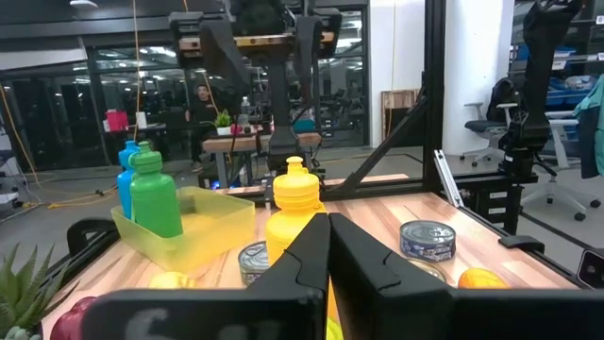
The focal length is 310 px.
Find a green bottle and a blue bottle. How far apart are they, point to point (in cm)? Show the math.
Green bottle: at (156, 212), depth ≈ 52.2 cm
Blue bottle: at (125, 178), depth ≈ 58.1 cm
Gap in the image plane ≈ 10.6 cm
Depth gap = 58.1 − 52.2 = 5.9 cm
Straight-line distance = √(gap in the image plane² + depth gap²) = √(10.6² + 5.9²) = 12.1 cm
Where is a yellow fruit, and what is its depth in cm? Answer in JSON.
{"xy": [477, 278], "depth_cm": 35.4}
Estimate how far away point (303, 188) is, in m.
0.296
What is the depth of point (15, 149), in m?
4.202
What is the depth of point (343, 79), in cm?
449.2
